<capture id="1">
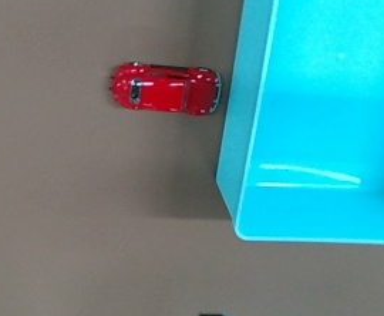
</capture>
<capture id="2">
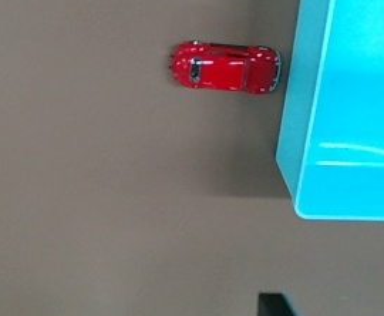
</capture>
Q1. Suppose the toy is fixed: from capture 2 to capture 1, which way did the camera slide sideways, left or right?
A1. right

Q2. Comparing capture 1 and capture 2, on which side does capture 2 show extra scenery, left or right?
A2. left

